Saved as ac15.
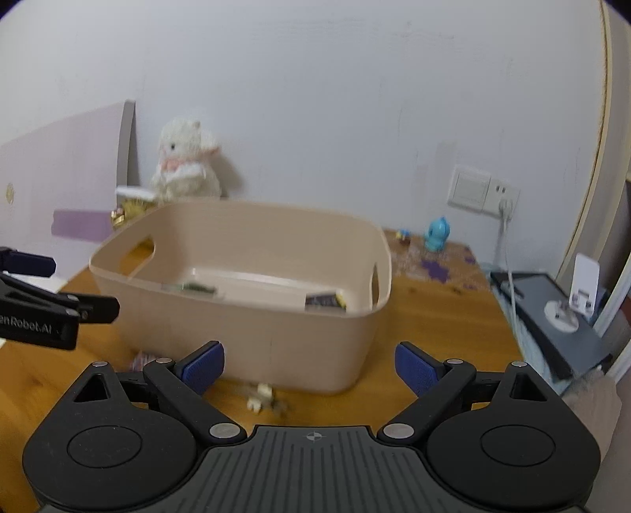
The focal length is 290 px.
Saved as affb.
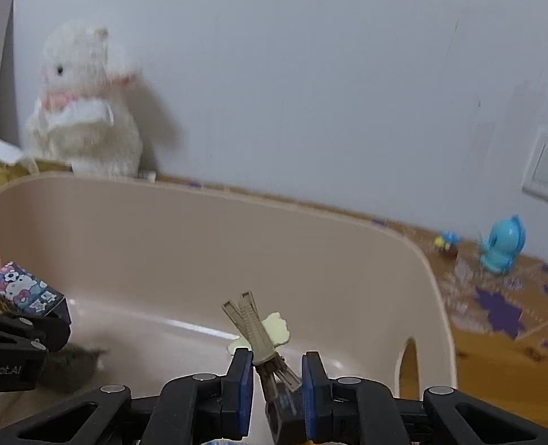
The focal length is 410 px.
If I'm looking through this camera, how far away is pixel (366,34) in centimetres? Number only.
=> 45.8
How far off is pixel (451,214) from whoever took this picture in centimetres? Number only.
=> 52.9
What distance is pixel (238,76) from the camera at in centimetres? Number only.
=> 51.9
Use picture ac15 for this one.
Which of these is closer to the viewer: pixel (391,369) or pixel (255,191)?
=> pixel (391,369)
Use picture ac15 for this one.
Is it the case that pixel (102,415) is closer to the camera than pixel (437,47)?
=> Yes
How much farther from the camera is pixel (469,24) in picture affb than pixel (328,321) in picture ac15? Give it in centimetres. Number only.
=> 21.5
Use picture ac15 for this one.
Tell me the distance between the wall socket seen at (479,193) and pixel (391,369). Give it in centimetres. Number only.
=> 47.7
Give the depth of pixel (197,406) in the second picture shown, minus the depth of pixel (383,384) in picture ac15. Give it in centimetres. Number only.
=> -21.2
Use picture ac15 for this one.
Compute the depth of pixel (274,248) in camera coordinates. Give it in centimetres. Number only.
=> 40.7
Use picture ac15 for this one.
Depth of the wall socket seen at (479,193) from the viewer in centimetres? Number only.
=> 56.6
